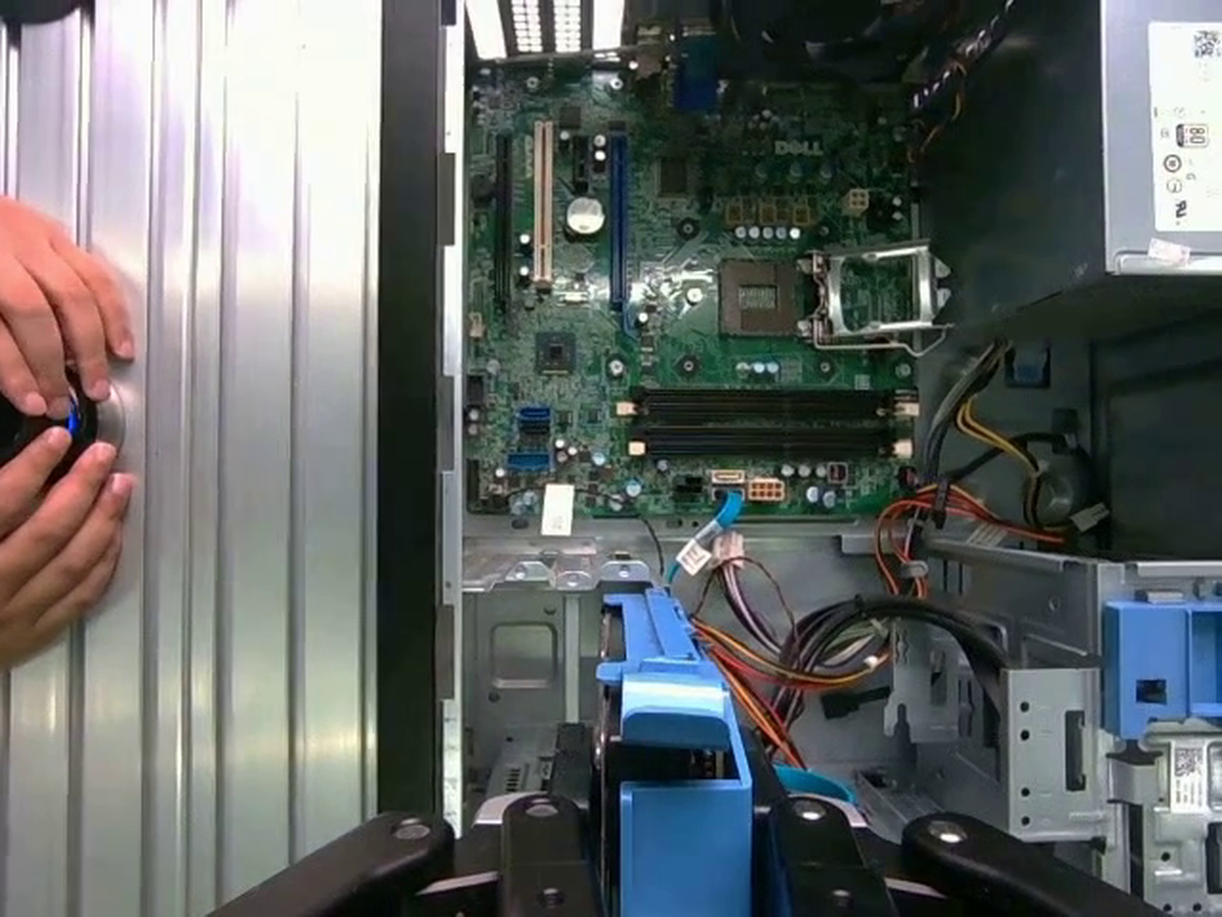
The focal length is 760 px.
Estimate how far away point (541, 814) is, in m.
0.105
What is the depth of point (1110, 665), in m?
0.261
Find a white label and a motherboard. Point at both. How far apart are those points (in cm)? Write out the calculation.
White label: pixel (558, 495), depth ≈ 34.9 cm
Motherboard: pixel (646, 371), depth ≈ 40.7 cm
Difference across the image ≈ 7.8 cm
Depth difference = 40.7 - 34.9 = 5.8 cm
Total distance = sqrt(difference across the image^2 + depth difference^2) = sqrt(7.8^2 + 5.8^2) = 9.7 cm
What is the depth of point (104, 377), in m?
0.395
